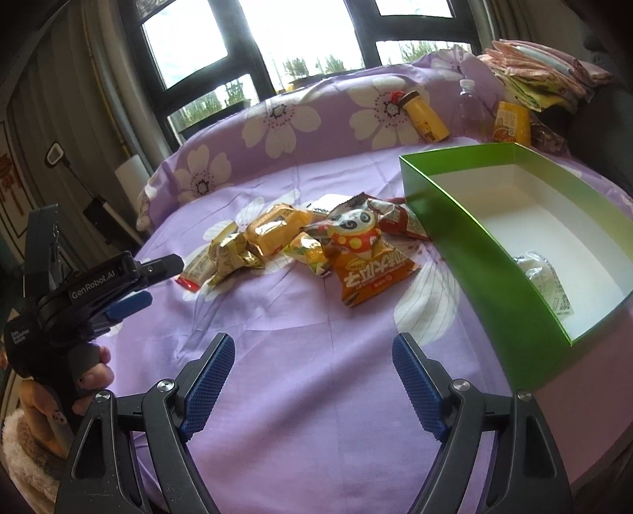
**Camera distance of the green box at (475, 237)?
a: 135 centimeters
b: 14 centimeters
c: 30 centimeters
d: 64 centimeters**
b

**What's the as-the-crow-flies distance from pixel (418, 220) to the green box at (475, 237)?
a: 13 centimeters
b: 6 centimeters**
a

**Distance between the orange panda bag at (366, 253) and the orange-yellow packet at (273, 231) please
a: 7 centimeters
b: 15 centimeters**
b

**Pixel (411, 270) — depth?
a: 22 centimeters
b: 13 centimeters**
a

**the camera and the orange-yellow packet at (273, 231) more than 40 centimeters apart?
a: Yes
b: No**
b

**I need to know which of pixel (298, 65) and the orange panda bag at (366, 253) is farther from the camera.
a: pixel (298, 65)
b: the orange panda bag at (366, 253)**
a

**Which is at a greater distance from the camera, pixel (488, 109) or pixel (418, 220)?
a: pixel (488, 109)
b: pixel (418, 220)**
a

